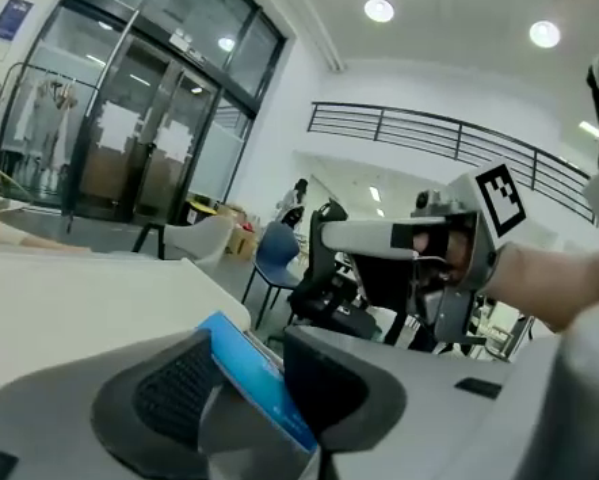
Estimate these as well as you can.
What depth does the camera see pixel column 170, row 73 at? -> 1883 millimetres
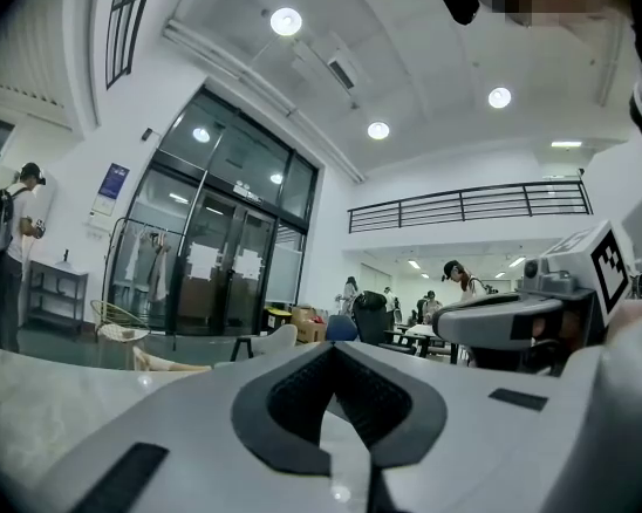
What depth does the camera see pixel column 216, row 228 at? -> 2833 millimetres
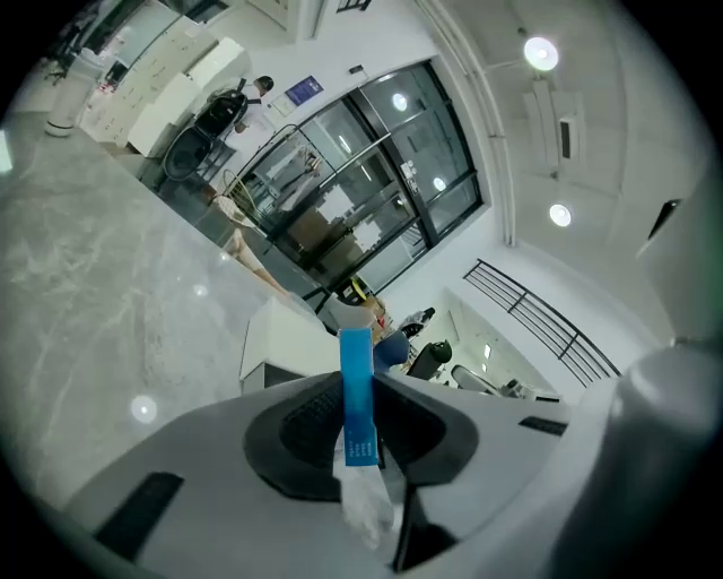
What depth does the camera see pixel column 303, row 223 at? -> 2738 millimetres
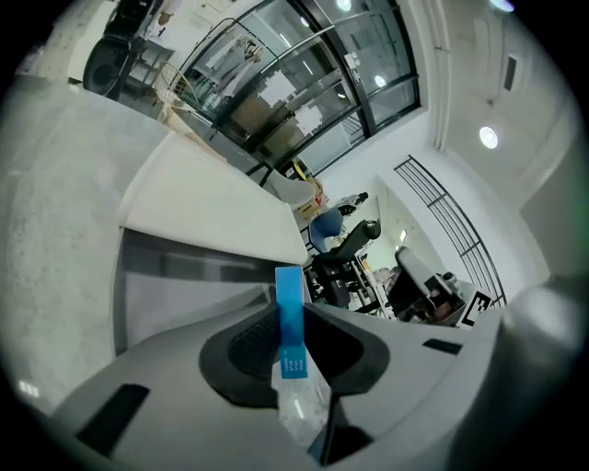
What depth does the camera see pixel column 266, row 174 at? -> 1075 millimetres
